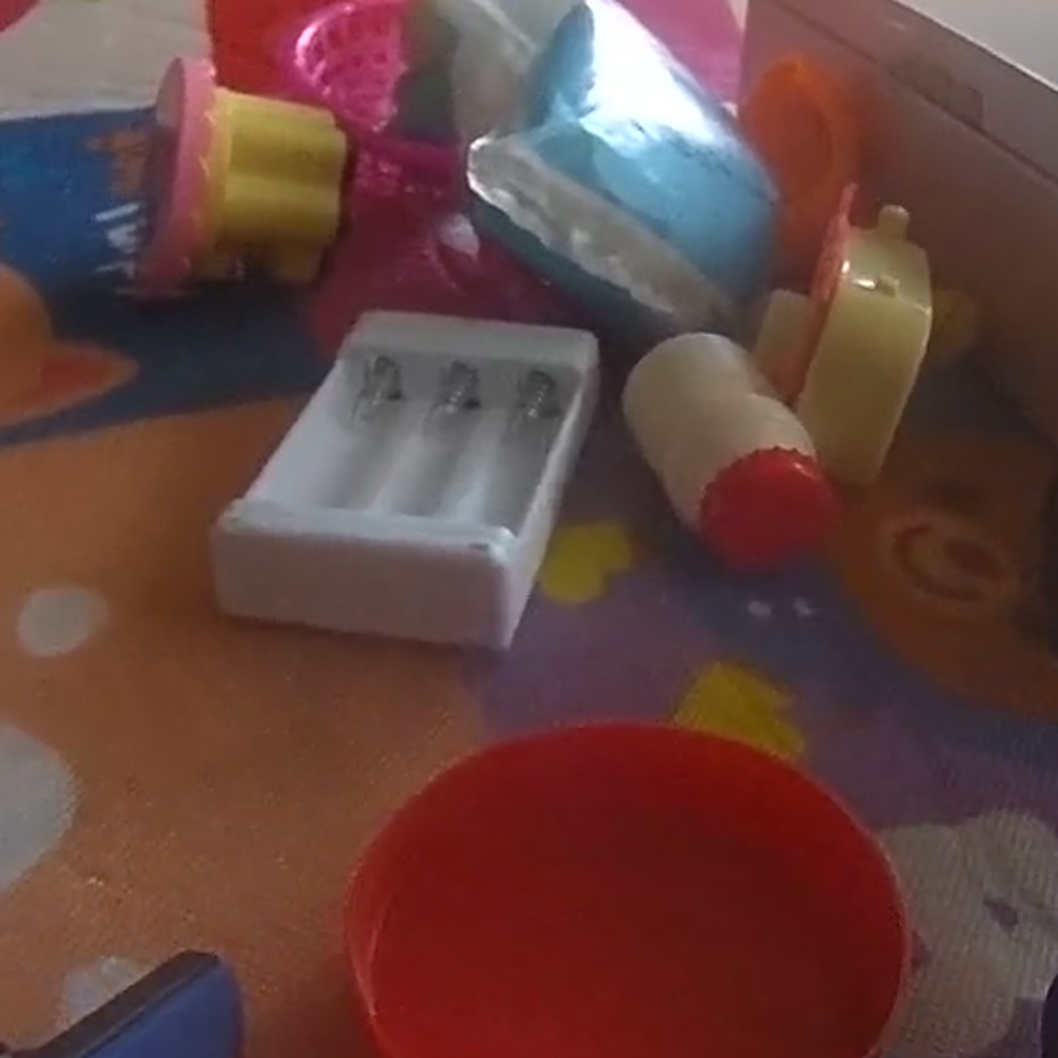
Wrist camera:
To slide the orange toy to the nearest side edge of the photo, which way should it move, right or left?
right

Spin the picture half a turn in its own plane. Which side of the red round lid is the orange toy on then, right or left?
left

In a depth image where larger numbers mean farther from the camera, which would have the larger value, the red round lid or the orange toy?
the orange toy

Consider two claims. First: the orange toy is farther from the lens than the red round lid. Second: the red round lid is farther from the lens than the orange toy. Which one is wrong, the second claim or the first claim?
the second claim

Suppose the image is mirrored so that its left and right trade places. Is the pink basket @ [353, 58] then on the left or right side?
right

